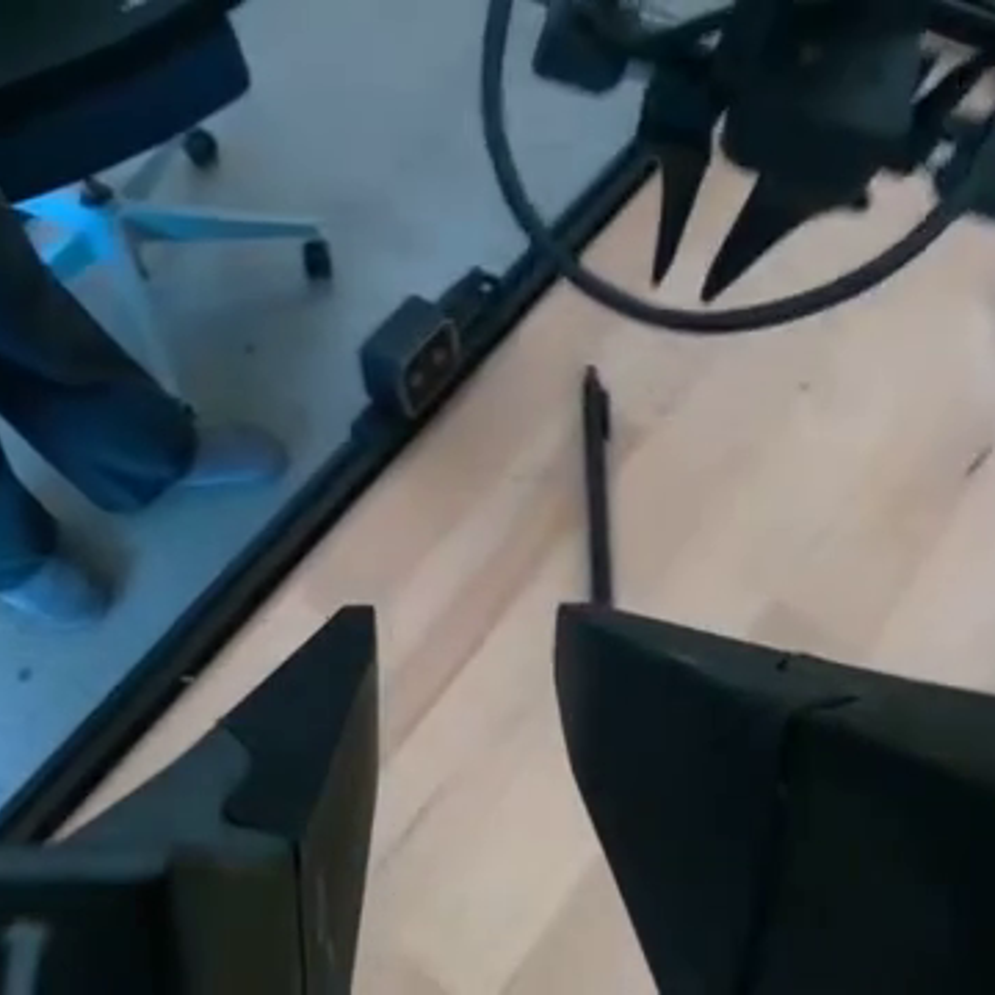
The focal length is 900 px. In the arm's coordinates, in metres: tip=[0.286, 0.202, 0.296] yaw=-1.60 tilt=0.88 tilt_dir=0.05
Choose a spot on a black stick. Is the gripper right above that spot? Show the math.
Black stick: at (595, 399)
Where the gripper would land: (488, 898)
Offset right in the image ≈ 0.068 m
Offset up in the image ≈ 0.239 m
Image right, in the arm's axes = (cos(yaw), sin(yaw)) = (cos(-1.60), sin(-1.60)) = (-0.029, -1.000)
Image up, in the arm's axes = (-sin(yaw), cos(yaw)) = (1.000, -0.029)
Move = offset right × image right + offset up × image up = 0.068 × (-0.029, -1.000) + 0.239 × (1.000, -0.029) = (0.237, -0.075) m
Goal = tip + move = (0.286, 0.202) + (0.237, -0.075) = (0.523, 0.127) m
Distance to move = √(0.237² + (-0.075)²) = 0.249 m
Lined up (within 0.02 m)? 0.249 ≥ 0.02, so no
